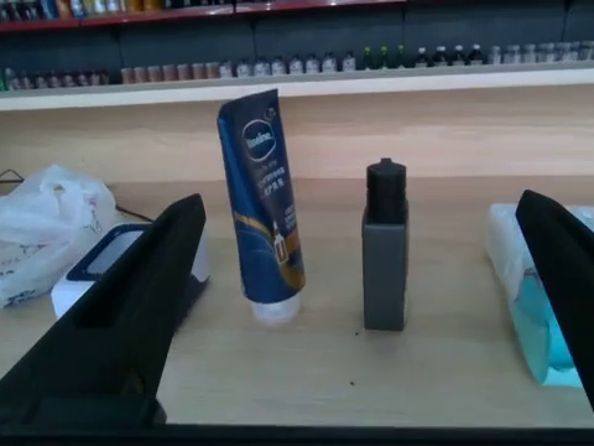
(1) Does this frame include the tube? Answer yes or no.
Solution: yes
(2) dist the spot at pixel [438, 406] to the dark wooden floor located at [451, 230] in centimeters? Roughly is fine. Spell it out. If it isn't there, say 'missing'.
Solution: missing
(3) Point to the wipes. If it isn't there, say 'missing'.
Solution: [531, 315]
